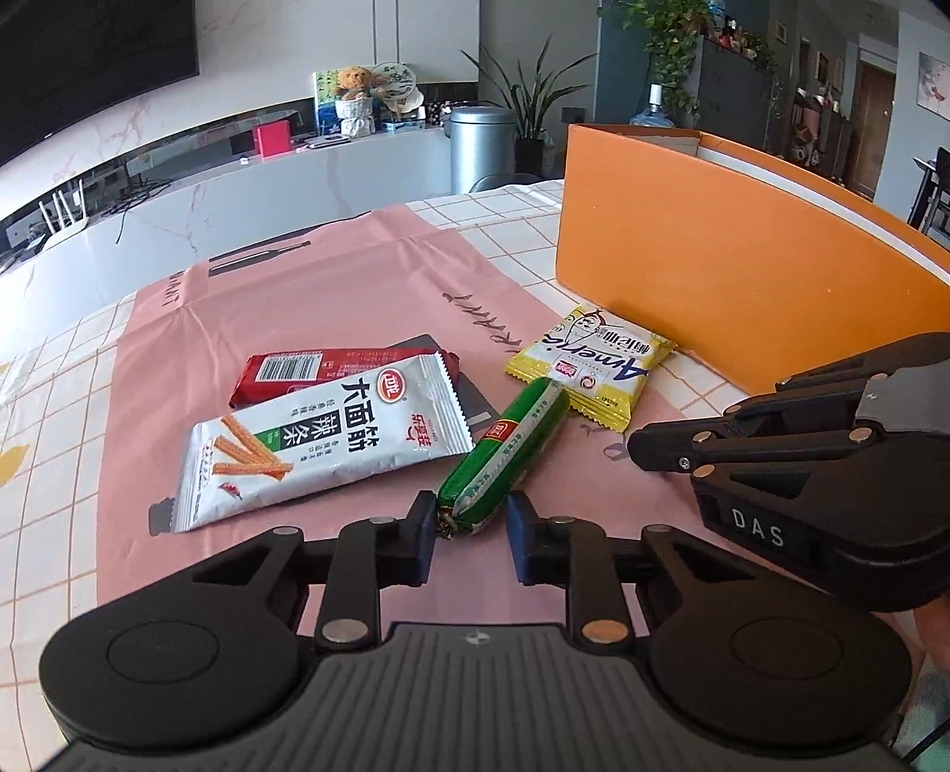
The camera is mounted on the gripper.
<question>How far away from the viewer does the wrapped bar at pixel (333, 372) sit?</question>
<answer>I'd estimate 8.3 in.</answer>
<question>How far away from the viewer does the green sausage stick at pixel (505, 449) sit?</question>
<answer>I'd estimate 6.5 in.</answer>
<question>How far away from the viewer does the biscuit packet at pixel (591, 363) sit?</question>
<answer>I'd estimate 8.6 in.</answer>
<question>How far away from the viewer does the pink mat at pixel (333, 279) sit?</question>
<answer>I'd estimate 12.2 in.</answer>
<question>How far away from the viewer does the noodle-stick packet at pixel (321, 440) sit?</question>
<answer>I'd estimate 6.9 in.</answer>
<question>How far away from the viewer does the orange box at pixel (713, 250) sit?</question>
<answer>I'd estimate 8.0 in.</answer>
